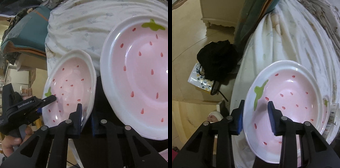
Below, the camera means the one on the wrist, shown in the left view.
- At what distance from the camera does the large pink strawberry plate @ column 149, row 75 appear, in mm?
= 88
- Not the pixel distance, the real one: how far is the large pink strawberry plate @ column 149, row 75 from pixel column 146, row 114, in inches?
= 2.2
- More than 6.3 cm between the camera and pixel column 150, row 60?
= Yes.
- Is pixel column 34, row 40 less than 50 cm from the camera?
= Yes.
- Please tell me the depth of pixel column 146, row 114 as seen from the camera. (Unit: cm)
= 7.7
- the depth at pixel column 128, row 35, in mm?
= 101
